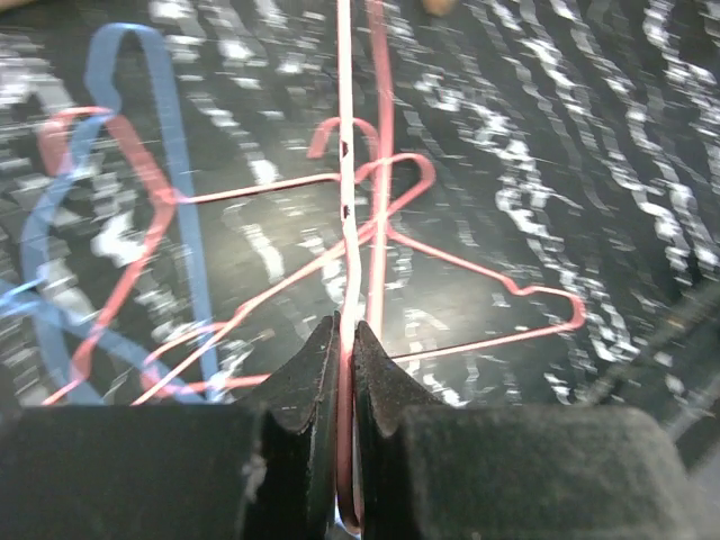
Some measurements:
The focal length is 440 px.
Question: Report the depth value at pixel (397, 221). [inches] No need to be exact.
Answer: 16

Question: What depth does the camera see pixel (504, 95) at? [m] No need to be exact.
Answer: 0.44

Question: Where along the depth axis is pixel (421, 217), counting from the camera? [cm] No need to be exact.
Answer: 40

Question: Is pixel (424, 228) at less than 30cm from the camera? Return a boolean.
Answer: false

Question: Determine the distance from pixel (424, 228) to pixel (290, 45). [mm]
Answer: 202

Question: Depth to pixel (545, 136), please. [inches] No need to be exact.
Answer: 18

